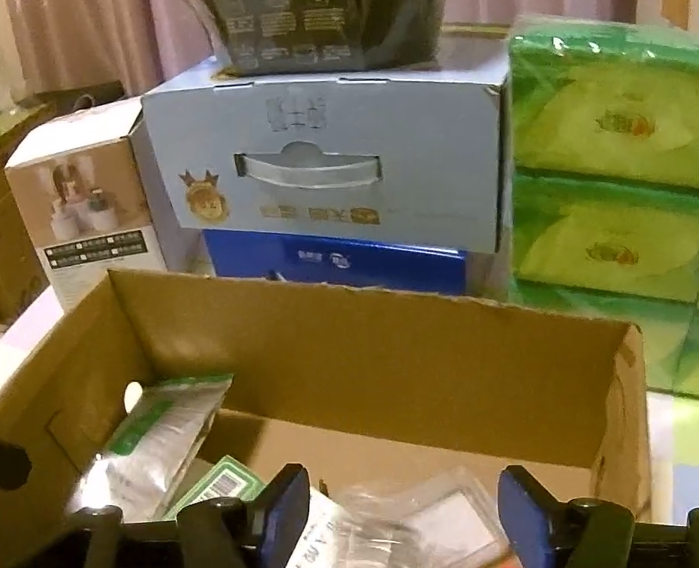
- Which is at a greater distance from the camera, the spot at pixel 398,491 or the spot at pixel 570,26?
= spot at pixel 398,491
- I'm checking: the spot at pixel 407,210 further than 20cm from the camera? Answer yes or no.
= yes
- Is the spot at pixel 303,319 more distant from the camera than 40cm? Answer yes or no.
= no
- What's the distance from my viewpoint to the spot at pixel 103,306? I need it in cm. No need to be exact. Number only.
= 36
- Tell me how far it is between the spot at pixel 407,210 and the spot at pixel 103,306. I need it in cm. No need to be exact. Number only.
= 22
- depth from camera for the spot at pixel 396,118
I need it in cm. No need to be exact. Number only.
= 35
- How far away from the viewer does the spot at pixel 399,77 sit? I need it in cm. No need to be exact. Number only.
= 34
